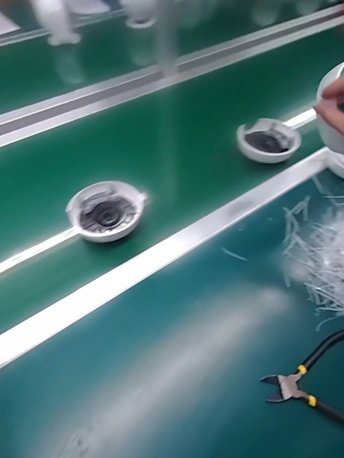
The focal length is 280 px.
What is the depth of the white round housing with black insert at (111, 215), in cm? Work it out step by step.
Endpoints: (65, 209), (144, 209)
Real size: about 13.5 cm
Size in pixels = 144 - 65 = 79 px
Depth = focal length * real size / size in pixels = 280 * 13.5 / 79 = 47.8 cm
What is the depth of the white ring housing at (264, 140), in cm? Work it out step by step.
Endpoints: (236, 140), (301, 140)
Real size: about 13.5 cm
Size in pixels = 301 - 236 = 65 px
Depth = focal length * real size / size in pixels = 280 * 13.5 / 65 = 58.2 cm
